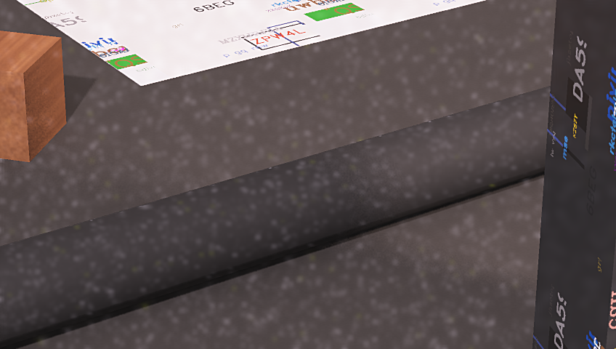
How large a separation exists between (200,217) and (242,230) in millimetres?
13

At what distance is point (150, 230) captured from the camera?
1.550ft

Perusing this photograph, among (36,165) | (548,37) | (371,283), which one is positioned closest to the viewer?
(371,283)

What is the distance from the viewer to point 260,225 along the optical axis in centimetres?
48.8

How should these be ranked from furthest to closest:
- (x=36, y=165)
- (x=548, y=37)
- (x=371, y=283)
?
(x=548, y=37), (x=36, y=165), (x=371, y=283)

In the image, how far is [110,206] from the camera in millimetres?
536

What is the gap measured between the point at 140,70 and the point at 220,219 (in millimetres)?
156

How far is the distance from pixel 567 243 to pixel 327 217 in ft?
0.372

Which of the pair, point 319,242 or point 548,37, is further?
point 548,37

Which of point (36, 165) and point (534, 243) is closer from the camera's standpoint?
point (534, 243)

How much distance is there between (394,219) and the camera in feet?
1.705

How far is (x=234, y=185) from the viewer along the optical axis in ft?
1.614

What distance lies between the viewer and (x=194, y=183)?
549 millimetres

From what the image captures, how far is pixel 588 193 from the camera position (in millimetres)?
384

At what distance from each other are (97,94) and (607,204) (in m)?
0.271

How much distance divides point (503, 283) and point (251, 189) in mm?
74

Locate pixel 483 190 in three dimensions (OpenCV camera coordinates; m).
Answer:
(0.052, 0.005, 0.536)

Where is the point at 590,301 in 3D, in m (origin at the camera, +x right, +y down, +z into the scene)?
(0.061, 0.027, 0.390)

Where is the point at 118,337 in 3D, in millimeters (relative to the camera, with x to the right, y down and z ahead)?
(-49, 42, 469)

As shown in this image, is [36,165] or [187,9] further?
[187,9]

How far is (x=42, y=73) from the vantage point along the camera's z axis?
0.563 m

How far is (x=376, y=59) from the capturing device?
63.8 centimetres

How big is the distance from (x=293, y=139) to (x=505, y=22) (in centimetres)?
12.9
